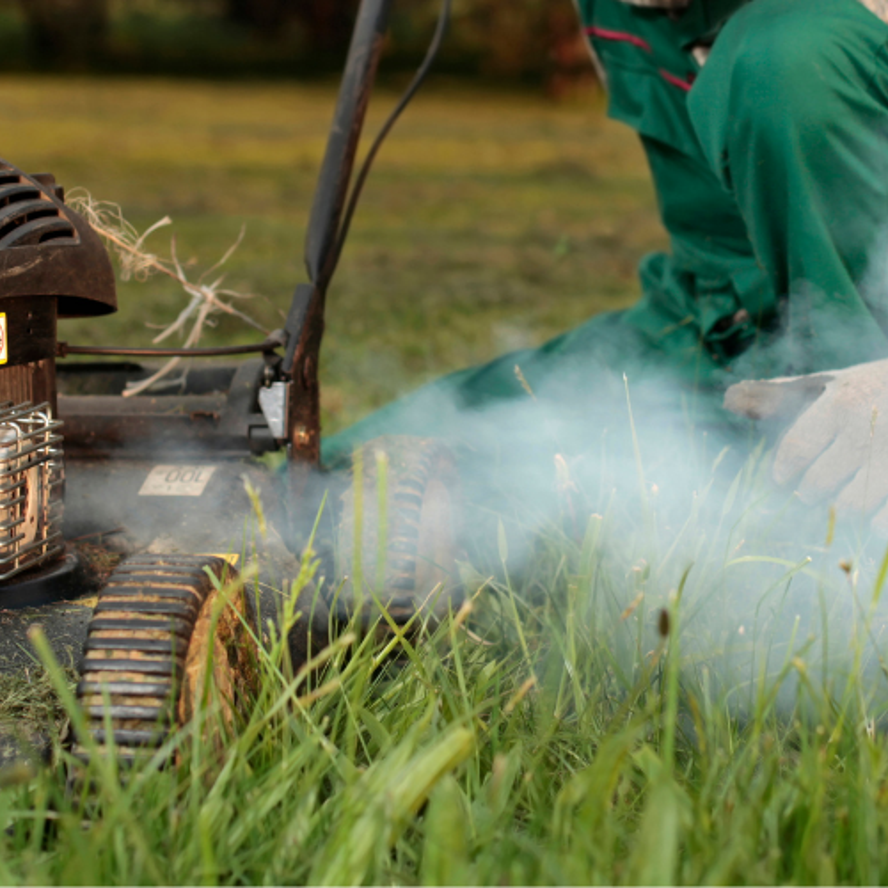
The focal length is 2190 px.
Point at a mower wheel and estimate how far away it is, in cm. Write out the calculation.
Position in the image: (164, 650)
Opposite edges: (84, 755), (214, 558)
Size in pixels = √((214 − 84)² + (755 − 558)²) = 236 px
Actual size ≈ 12.3 cm
Depth = focal length × actual size ÷ size in pixels = 2190 × 12.3 ÷ 236 = 114.1 cm
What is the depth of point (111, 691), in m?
1.118
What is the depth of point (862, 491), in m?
1.324
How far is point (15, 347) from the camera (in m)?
1.336
